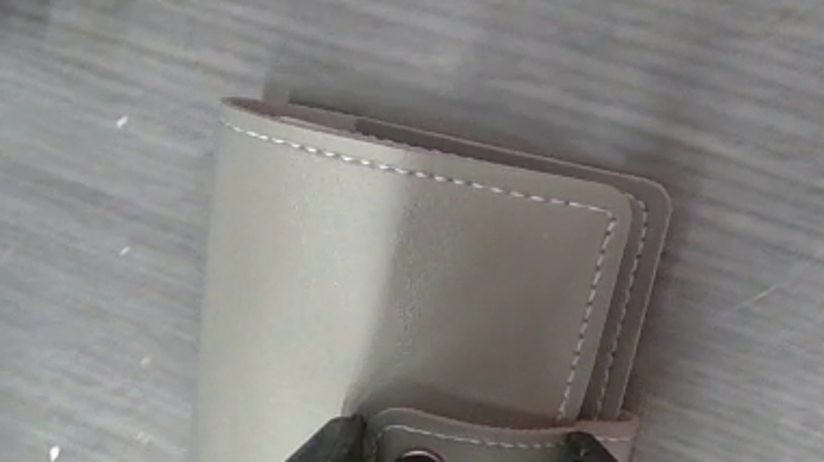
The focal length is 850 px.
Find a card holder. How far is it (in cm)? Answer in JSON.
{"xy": [445, 288], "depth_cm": 13.6}
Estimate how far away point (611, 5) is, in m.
0.138
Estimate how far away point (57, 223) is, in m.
0.174
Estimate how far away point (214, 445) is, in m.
0.159
